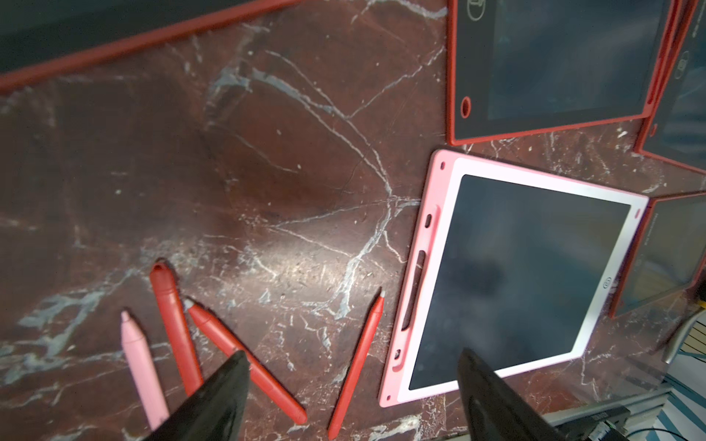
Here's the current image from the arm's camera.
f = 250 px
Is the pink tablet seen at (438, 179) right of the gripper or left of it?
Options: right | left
right
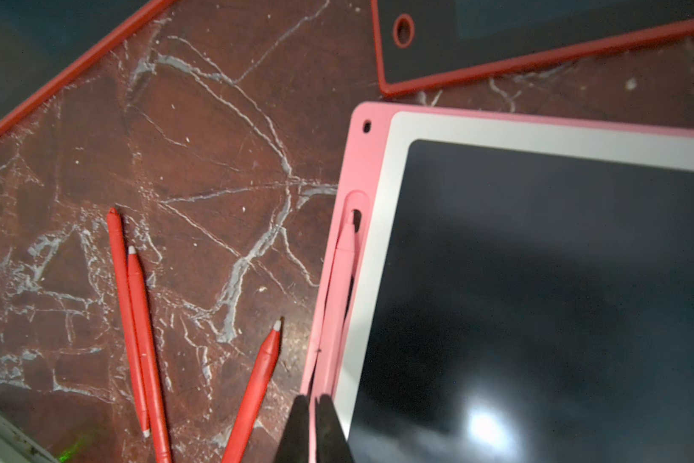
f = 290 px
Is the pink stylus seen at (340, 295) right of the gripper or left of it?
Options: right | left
right
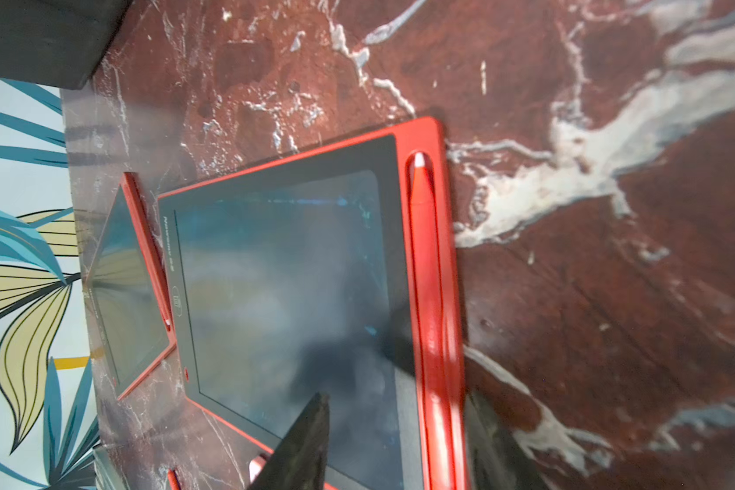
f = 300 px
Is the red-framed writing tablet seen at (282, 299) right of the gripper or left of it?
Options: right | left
left
